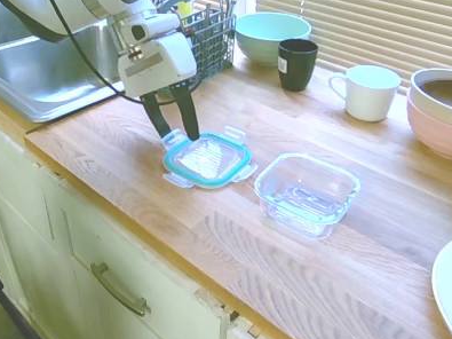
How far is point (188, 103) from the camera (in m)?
0.730
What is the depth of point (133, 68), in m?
0.792
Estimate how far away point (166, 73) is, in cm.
70.7
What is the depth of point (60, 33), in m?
0.672
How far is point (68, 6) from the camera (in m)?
0.638
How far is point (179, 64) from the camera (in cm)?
67.9
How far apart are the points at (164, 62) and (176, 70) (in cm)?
3.2
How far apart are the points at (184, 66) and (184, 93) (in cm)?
5.7
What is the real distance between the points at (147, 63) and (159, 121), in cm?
11.6
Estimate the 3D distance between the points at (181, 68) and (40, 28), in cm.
21.3
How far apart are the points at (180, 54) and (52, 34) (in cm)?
19.2
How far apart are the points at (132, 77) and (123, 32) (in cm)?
10.6
